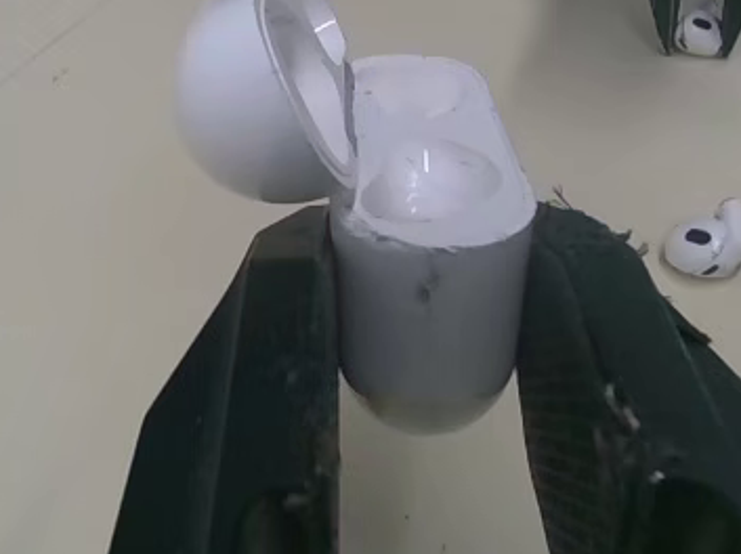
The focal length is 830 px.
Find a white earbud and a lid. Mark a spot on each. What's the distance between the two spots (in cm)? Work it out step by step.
White earbud: pixel (706, 246), depth ≈ 19.7 cm
Lid: pixel (263, 72), depth ≈ 8.0 cm
Offset in the image plane ≈ 9.7 cm
Depth offset = 19.7 - 8.0 = 11.7 cm
Total distance = √(offset in the image plane² + depth offset²) = √(9.7² + 11.7²) = 15.2 cm
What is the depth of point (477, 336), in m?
0.081
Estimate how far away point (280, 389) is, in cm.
6.5
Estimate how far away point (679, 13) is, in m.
0.284
